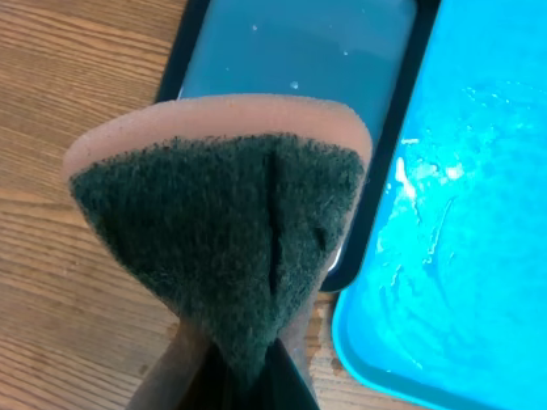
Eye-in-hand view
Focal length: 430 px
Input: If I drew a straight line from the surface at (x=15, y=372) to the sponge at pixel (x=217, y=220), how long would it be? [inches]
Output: I'd say 14.3 inches.
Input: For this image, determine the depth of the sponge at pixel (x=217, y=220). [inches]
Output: The depth is 3.1 inches.
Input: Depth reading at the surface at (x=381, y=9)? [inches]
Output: 14.3 inches.
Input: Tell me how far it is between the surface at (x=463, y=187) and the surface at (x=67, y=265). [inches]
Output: It comes to 13.2 inches.
